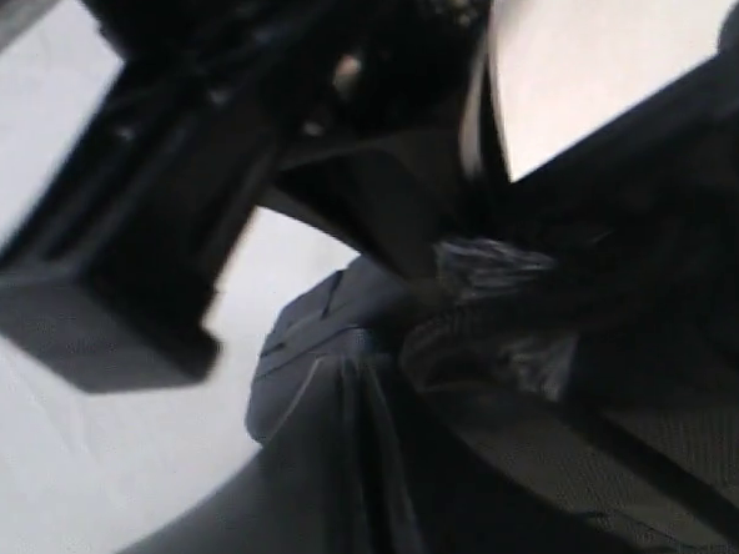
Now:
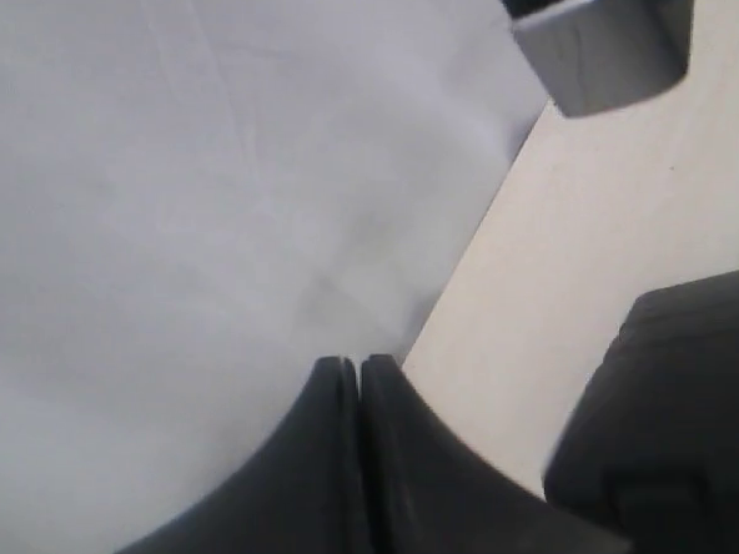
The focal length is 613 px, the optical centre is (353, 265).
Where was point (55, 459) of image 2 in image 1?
out of view
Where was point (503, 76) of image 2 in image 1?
hidden
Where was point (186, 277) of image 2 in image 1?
out of view
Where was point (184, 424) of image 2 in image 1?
out of view
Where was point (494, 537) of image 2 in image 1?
on the gripper
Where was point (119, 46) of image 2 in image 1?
out of view
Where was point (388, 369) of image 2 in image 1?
on the gripper
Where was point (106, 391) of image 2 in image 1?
out of view
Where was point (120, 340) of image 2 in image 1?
out of view
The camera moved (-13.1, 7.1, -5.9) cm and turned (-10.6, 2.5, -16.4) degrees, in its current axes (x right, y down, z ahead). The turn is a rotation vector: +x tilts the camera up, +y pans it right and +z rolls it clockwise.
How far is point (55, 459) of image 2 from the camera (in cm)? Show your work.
Match in image 1: out of view, so can't triangulate
Estimated depth ~ 39.1 cm
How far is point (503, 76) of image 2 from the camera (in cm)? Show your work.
Match in image 1: hidden, so can't triangulate
Estimated depth ~ 59.3 cm
